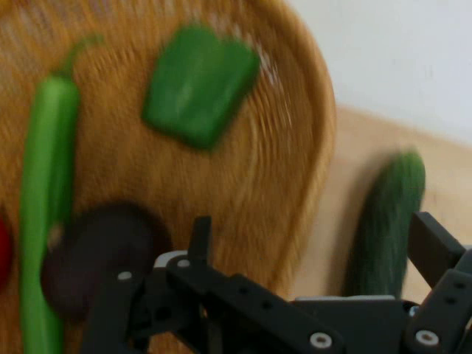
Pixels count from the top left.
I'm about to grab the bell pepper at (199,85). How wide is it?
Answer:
Measured across, the bell pepper at (199,85) comes to 6.3 cm.
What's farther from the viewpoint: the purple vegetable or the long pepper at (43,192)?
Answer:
Given the purple vegetable and the long pepper at (43,192), the farther one from the lens is the long pepper.
